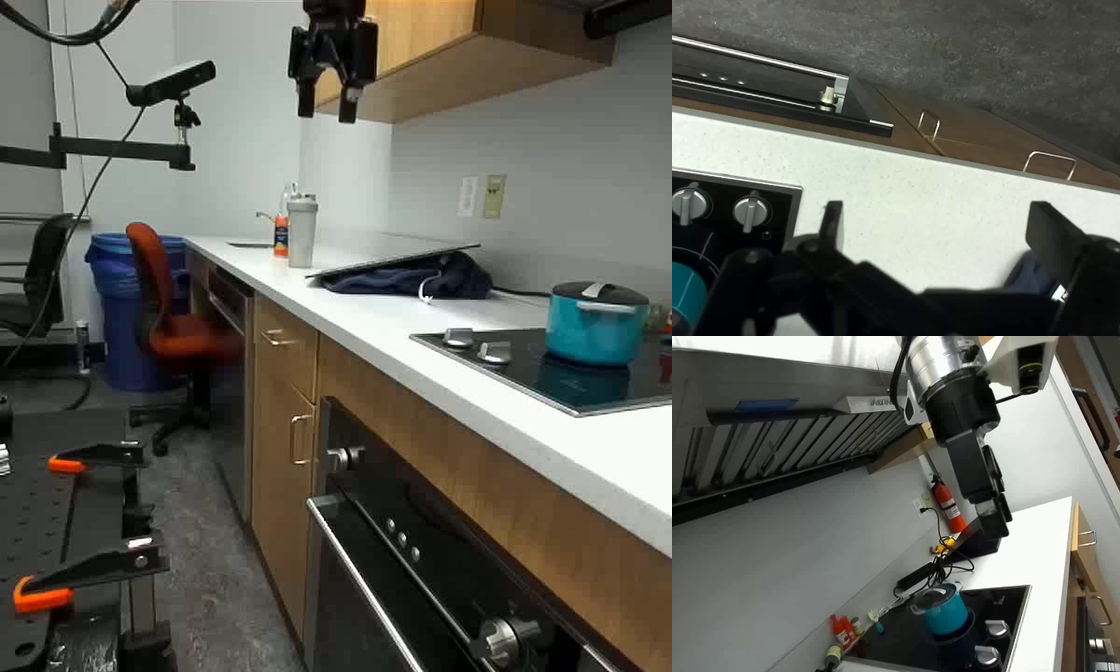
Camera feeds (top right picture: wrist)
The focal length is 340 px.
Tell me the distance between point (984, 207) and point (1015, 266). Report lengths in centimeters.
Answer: 13.9 cm.
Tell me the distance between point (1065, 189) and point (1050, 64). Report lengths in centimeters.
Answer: 98.9 cm.
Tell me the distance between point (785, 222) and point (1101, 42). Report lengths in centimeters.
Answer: 141.8 cm.
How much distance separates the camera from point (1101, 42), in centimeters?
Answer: 137.4 cm.
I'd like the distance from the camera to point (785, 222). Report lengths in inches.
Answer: 17.8 in.
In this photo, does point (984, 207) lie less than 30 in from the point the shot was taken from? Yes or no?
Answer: Yes.
